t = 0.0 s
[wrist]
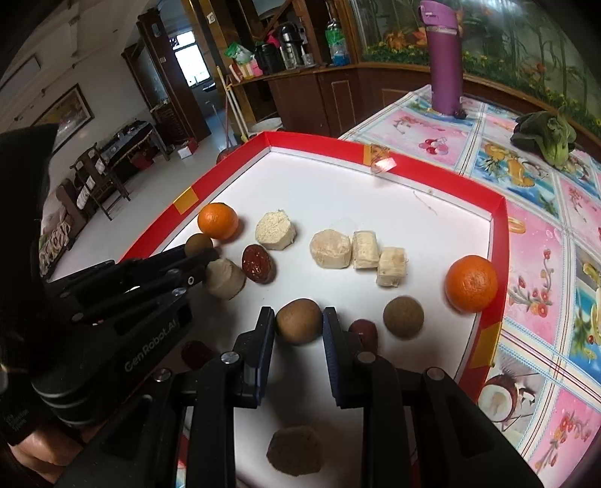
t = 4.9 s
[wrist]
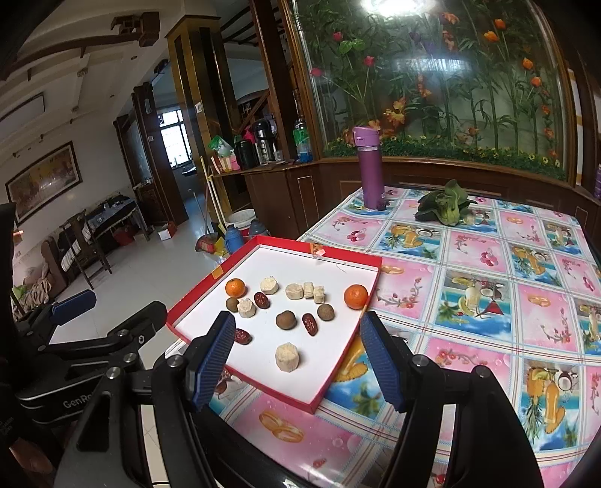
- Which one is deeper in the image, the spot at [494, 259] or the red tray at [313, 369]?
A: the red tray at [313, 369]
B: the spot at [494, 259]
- B
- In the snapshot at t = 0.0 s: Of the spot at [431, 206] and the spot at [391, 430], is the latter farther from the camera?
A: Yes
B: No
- B
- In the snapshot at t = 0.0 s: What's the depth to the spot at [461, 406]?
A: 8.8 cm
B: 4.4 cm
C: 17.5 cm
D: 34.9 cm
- B
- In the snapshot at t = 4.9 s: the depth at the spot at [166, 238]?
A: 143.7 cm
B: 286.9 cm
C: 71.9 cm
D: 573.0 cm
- B
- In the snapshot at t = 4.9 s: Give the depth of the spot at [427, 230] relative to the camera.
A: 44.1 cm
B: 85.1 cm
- A
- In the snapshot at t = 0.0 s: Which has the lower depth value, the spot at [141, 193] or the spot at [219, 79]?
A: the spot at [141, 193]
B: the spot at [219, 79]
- B
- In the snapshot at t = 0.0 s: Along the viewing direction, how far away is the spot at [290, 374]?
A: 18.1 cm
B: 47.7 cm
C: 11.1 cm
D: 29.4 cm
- C
